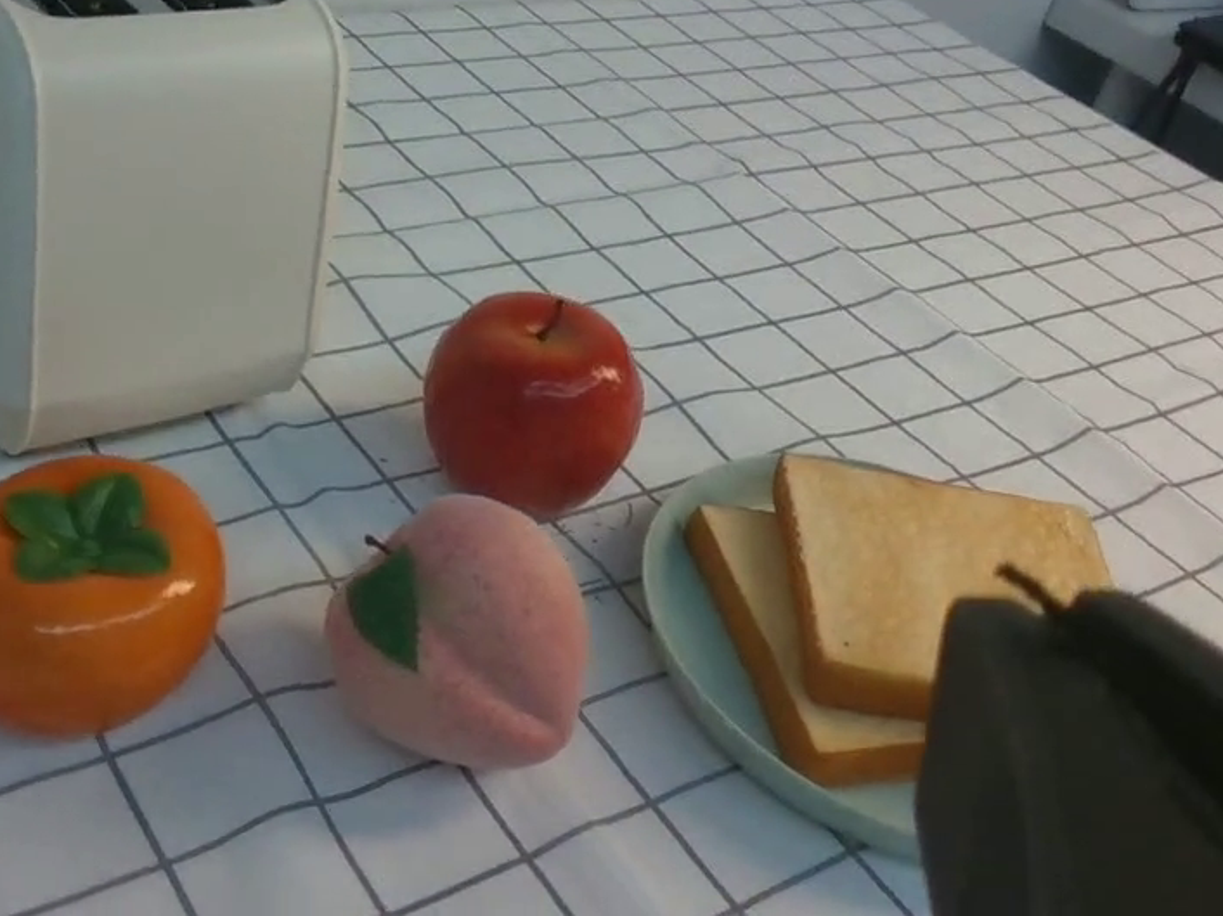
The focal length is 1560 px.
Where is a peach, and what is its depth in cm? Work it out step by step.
Position in the image: (452, 615)
Opposite edges: (436, 758), (479, 497)
Apparent size = sqrt((479 - 436)^2 + (758 - 497)^2) = 265 px
Actual size ≈ 7.7 cm
Distance from the camera = focal length * actual size / apparent size = 1560 * 7.7 / 265 = 45.3 cm
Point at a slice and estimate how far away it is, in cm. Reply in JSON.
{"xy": [853, 748], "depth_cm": 49.6}
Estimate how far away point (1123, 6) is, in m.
1.35
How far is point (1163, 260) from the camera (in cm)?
92.6
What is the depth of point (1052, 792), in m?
0.09
